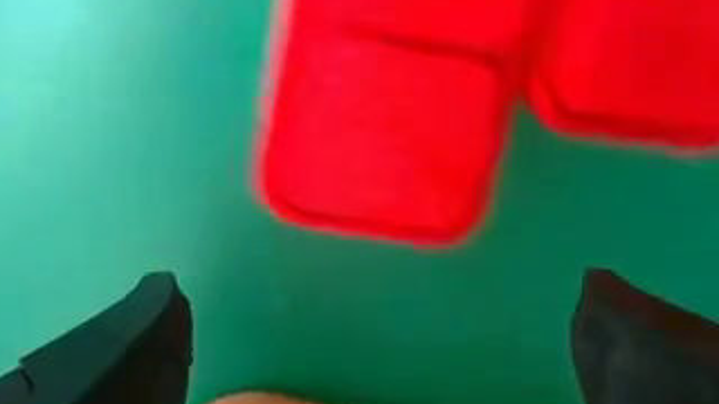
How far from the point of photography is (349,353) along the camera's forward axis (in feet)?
0.827

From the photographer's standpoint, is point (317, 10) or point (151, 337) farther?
point (317, 10)

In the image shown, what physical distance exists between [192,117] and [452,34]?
4.22 inches

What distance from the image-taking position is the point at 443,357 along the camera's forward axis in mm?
256

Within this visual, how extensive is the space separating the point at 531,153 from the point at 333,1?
0.393 ft

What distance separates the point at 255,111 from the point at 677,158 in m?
0.137

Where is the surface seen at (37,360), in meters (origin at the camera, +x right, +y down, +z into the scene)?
(-0.034, 0.017, 0.074)

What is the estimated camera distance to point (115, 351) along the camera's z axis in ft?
0.248

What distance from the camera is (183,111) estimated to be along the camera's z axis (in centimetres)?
22.0

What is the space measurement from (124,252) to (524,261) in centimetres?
13.2

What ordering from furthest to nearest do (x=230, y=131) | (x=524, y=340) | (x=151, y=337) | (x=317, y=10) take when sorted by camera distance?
1. (x=524, y=340)
2. (x=230, y=131)
3. (x=317, y=10)
4. (x=151, y=337)

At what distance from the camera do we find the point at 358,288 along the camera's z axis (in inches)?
9.63

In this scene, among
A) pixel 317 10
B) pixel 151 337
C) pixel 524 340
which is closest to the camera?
pixel 151 337

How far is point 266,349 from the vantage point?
24.8cm

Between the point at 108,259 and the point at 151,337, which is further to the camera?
the point at 108,259

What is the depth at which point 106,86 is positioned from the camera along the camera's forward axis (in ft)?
0.704

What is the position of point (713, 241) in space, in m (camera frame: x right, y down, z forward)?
(0.119, 0.013, 0.253)

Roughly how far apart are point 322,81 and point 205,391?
0.493 ft

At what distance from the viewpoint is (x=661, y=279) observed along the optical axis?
0.256 m

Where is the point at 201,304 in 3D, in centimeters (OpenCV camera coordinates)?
(-5.3, 3.4, 24.0)

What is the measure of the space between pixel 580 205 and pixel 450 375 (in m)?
0.074

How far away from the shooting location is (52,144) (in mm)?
218

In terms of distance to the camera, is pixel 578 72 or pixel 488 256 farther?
pixel 488 256
